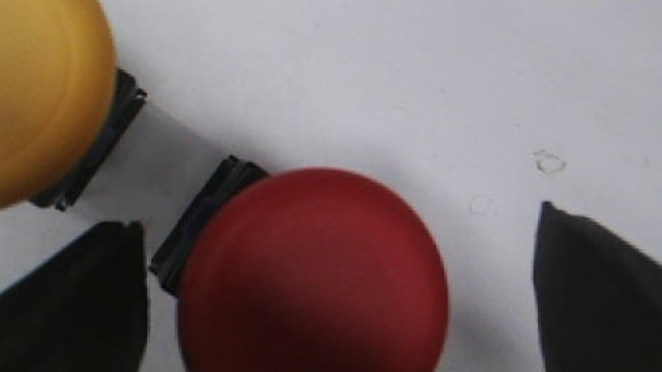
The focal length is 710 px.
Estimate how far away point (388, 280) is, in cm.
10.0
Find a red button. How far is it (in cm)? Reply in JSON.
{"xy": [315, 291], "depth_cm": 9.7}
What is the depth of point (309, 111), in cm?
17.7
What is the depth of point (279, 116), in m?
0.175
